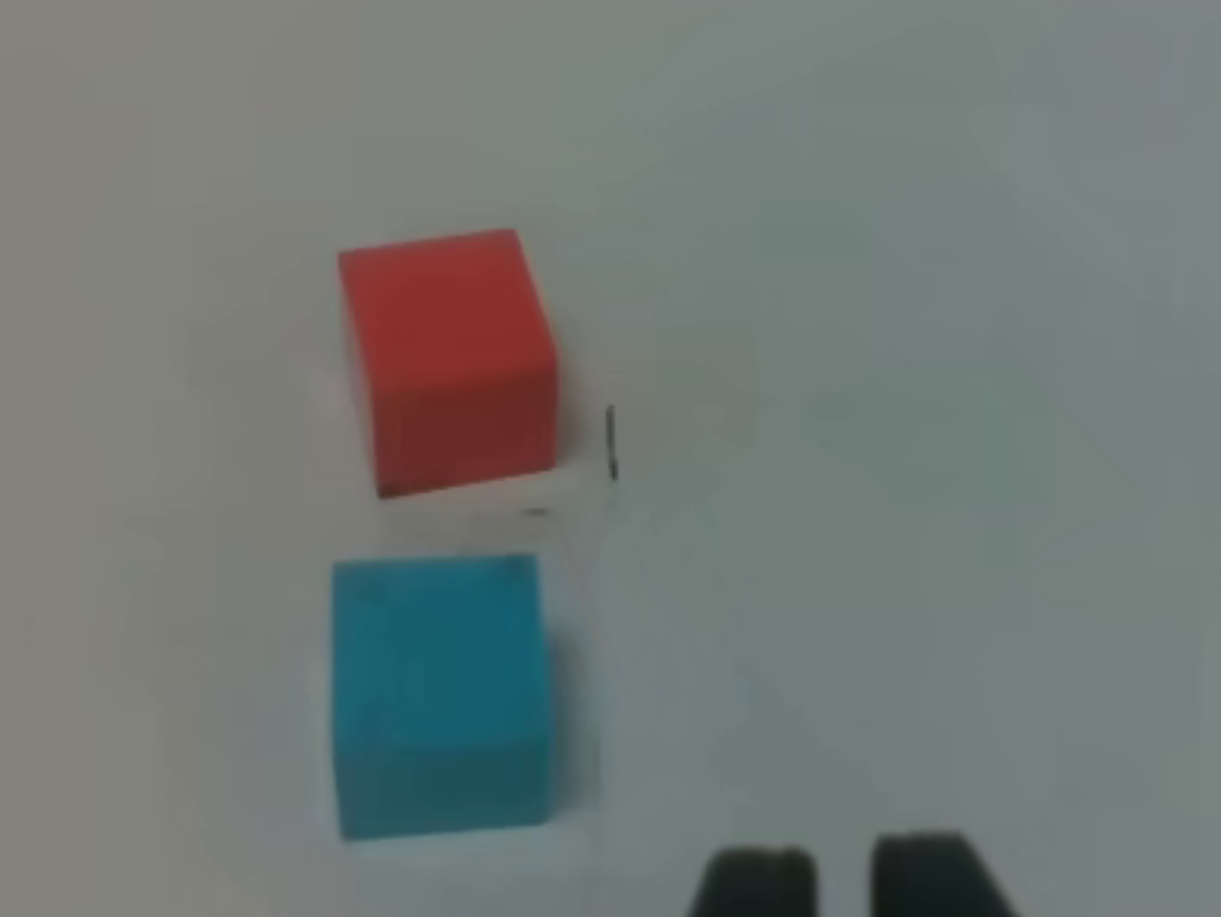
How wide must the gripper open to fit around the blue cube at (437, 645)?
My estimate is 4.0 cm.

